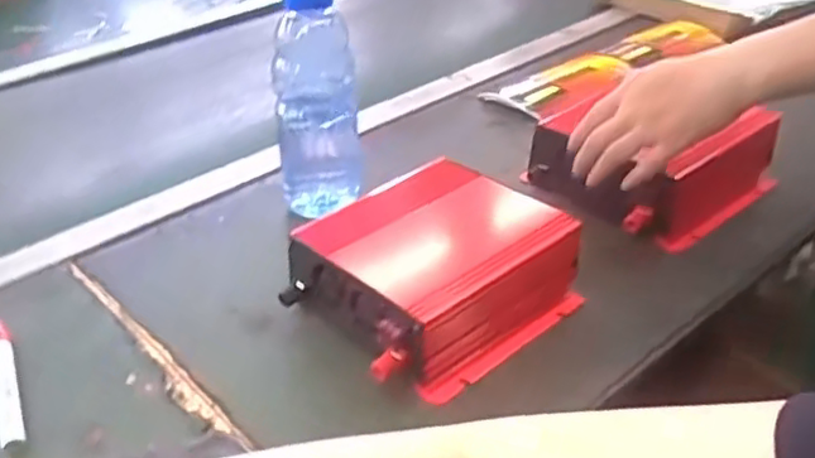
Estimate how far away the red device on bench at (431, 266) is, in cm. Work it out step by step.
Edges: (371, 372), (580, 222)
Actual size ≈ 19.9 cm
Size in pixels = √((580 - 371)² + (372 - 222)²) = 257 px
Focal length ≈ 790 px
Depth = focal length × actual size / size in pixels = 790 × 19.9 / 257 = 61.2 cm
